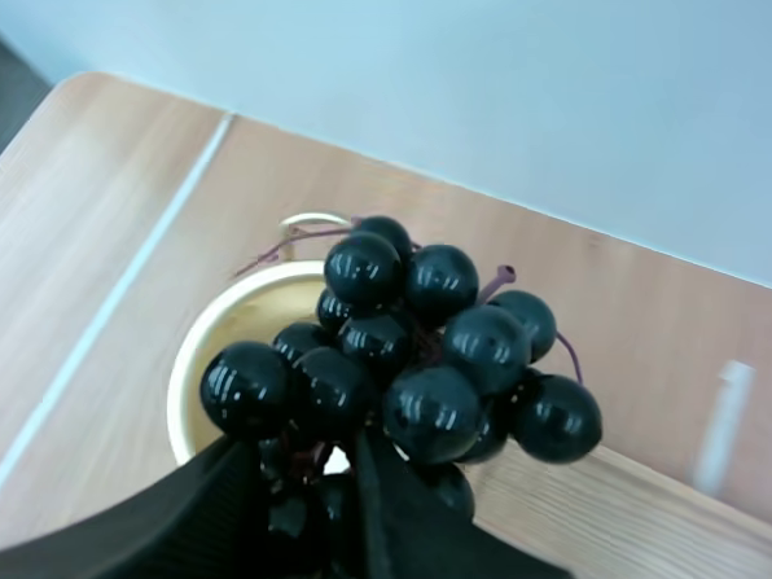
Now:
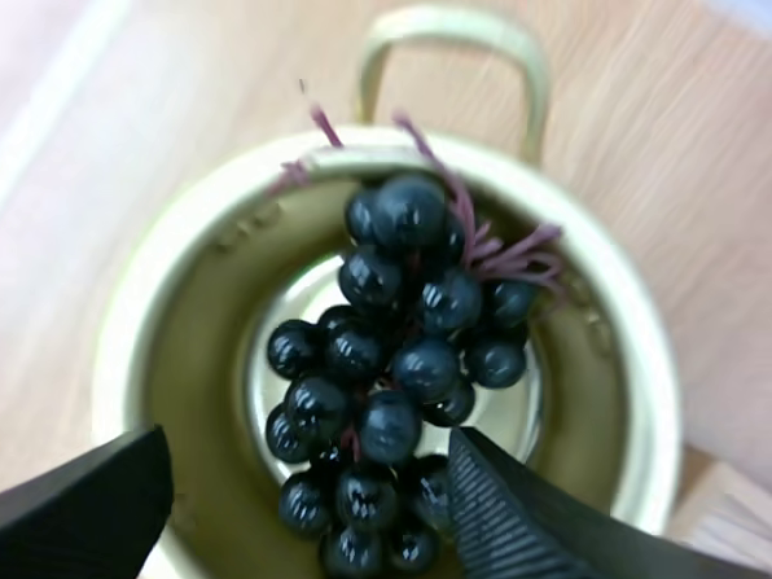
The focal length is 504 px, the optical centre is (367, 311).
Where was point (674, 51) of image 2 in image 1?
[405, 207]
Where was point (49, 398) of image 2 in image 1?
[99, 463]
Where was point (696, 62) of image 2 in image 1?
[416, 209]
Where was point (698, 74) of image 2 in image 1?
[418, 214]
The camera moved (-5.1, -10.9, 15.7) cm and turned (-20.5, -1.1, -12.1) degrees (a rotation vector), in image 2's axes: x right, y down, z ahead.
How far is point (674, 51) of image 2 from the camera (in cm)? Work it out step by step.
Match in image 1: (405, 207)
Lens distortion: small
Corrected for the turn = (405, 207) rotated by (20.5, 1.1, 12.1) degrees = (467, 9)
Shift in x = 467 - 674 = -207 px
Pixels from centre = 467 - 367 = 100 px
Depth = (focal length * move right - pixels from centre * move ahead) / shift = (504 * (-5.1) - 100 * 15.7) / (-207) = (-2570.4 - 1570) / (-207) = -4140.4 / (-207) = 20.0 cm
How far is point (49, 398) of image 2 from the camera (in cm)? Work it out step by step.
Match in image 1: (99, 463)
Lens distortion: small
Corrected for the turn = (99, 463) rotated by (20.5, 1.1, 12.1) degrees = (111, 223)
Shift in y = 223 - 398 = -175 px
Pixels from centre = 223 - 311 = -88 px
Depth = (focal length * move down - pixels from centre * move ahead) / shift = (504 * (-10.9) - (-88) * 15.7) / (-175) = (-5493.6 - (-1381.6)) / (-175) = -4112 / (-175) = 23.5 cm
